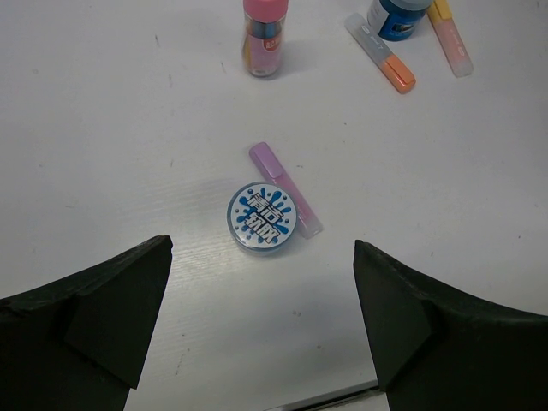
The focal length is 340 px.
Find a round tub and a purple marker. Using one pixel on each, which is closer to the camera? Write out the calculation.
Round tub: pixel (261, 218), depth ~ 29.9 cm
Purple marker: pixel (270, 163), depth ~ 36.6 cm
Comparison: 29.9 < 36.6
Answer: round tub
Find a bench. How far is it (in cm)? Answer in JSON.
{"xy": [128, 128], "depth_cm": 37.8}
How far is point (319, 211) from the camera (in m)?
0.374
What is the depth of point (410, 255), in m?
0.372
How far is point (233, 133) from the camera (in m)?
0.386
